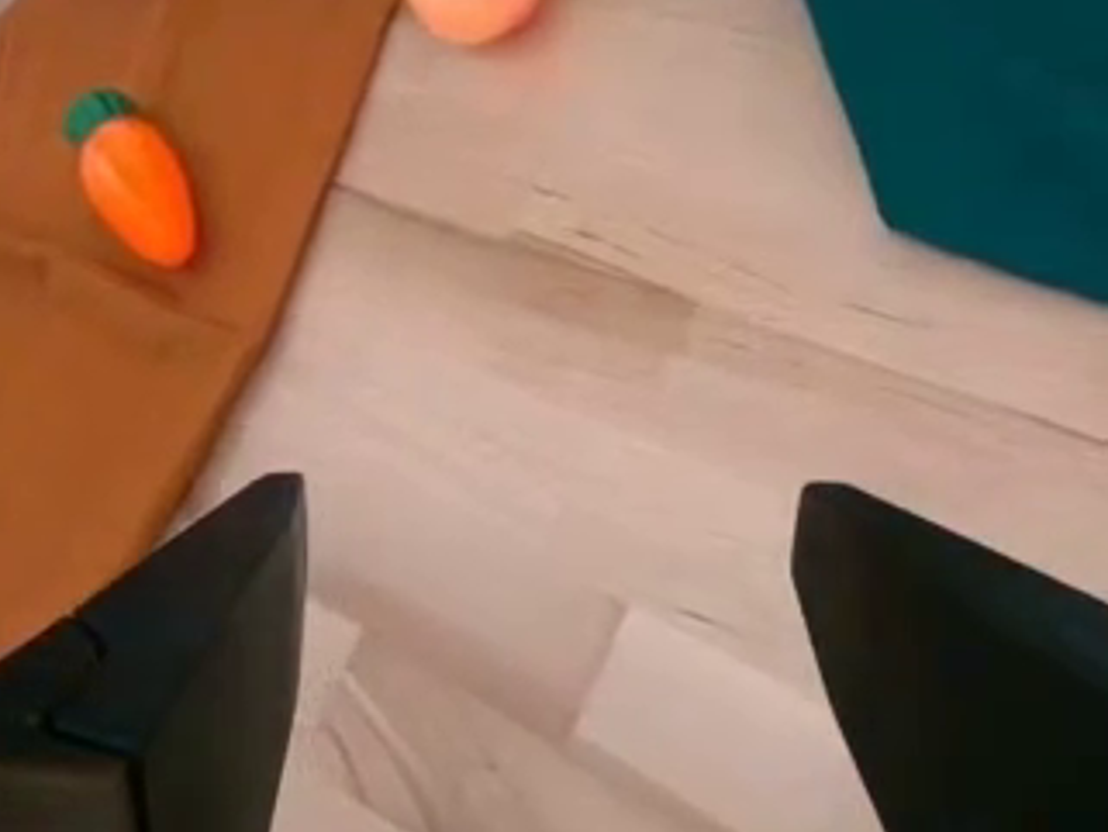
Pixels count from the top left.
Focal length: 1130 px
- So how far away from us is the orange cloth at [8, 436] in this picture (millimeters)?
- 469 millimeters
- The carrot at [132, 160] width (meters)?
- 0.038 meters
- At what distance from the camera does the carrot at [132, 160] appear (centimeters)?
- 44.5 centimeters
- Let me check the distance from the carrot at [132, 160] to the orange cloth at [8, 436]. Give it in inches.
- 5.0 inches
